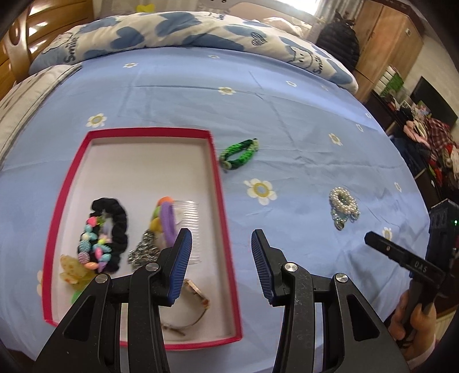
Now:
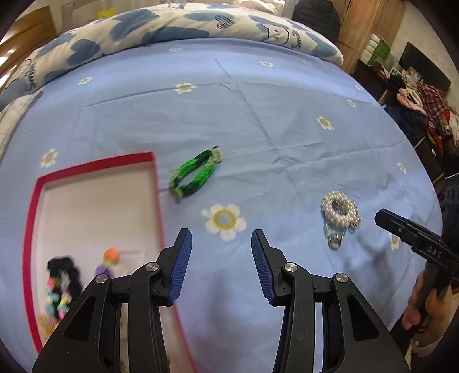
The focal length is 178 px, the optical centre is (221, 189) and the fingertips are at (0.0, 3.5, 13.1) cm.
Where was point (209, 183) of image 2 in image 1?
[249, 163]
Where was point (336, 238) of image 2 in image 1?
[341, 221]
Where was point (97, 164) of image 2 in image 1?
[154, 132]
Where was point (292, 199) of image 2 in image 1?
[308, 187]
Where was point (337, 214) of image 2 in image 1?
[342, 203]
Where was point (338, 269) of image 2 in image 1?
[342, 246]
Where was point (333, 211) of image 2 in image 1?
[339, 200]
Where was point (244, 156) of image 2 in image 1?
[274, 150]
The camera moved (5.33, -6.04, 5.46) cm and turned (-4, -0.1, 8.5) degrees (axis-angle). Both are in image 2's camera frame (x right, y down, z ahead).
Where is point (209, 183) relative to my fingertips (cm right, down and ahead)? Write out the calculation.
Match in image 1: (249, 163)
Lens distortion: small
Without the rotation = (249, 163) rotated by (4, 0.1, -8.5) degrees = (245, 146)
Disparity in y = 146 - 183 = -37 px
Pixels from centre = 146 - 189 = -43 px
Depth = (focal length * move down - pixels from centre * move ahead) / disparity = (178 * (-6.04) - (-43) * 5.46) / (-37) = (-1075.12 - (-234.78)) / (-37) = -840.34 / (-37) = 22.7 cm
Right of the camera = (x - centre x) * depth / focal length = (209 - 221) * 22.7 / 178 = -1.5 cm
Down from the camera = (y - centre y) * depth / focal length = (183 - 189) * 22.7 / 178 = -0.8 cm
From the fingertips = (right, down, depth) - fingertips = (-1.5, -0.8, 22.7) - (0.0, 3.5, 13.1) = (-1.5, -4.3, 9.6) cm
Between the fingers? no
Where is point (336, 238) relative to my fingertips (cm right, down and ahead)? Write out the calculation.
Match in image 1: (341, 221)
Lens distortion: too large to triangulate
Estimated depth: about 20.2 cm
Right of the camera: about 16.0 cm
Down from the camera: about 6.8 cm
From the fingertips = (right, down, depth) - fingertips = (16.0, 6.8, 20.2) - (0.0, 3.5, 13.1) = (16.0, 3.3, 7.1) cm
Between the fingers? no
